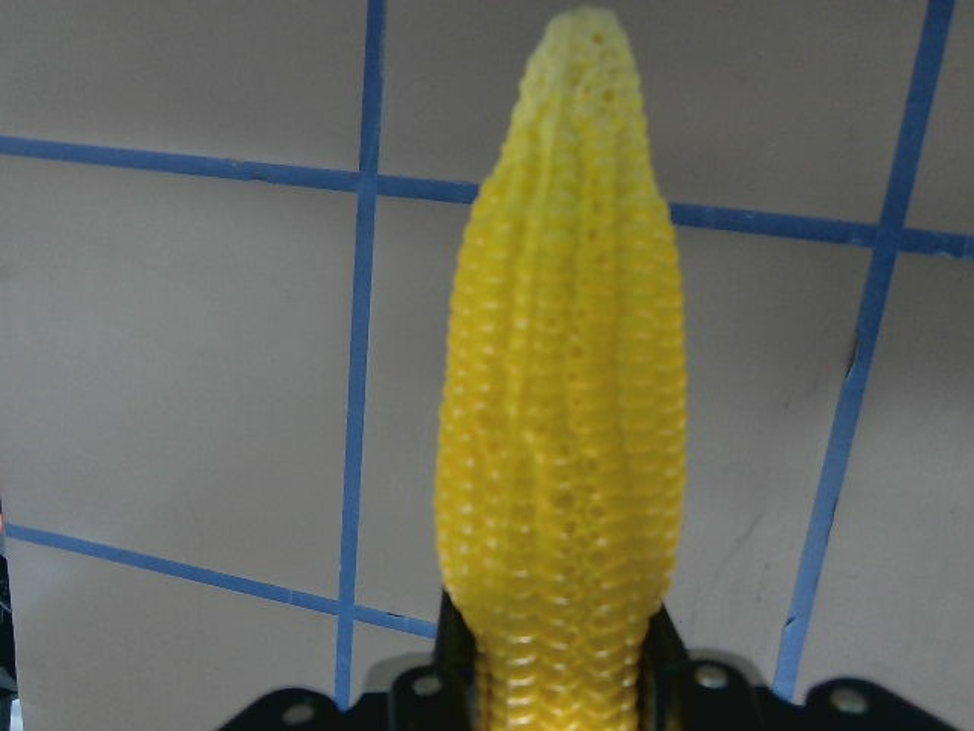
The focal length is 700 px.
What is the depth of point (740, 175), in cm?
30.8
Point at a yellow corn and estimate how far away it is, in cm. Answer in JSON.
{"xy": [559, 471], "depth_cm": 11.2}
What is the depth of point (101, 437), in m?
0.41
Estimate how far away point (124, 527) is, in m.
0.43
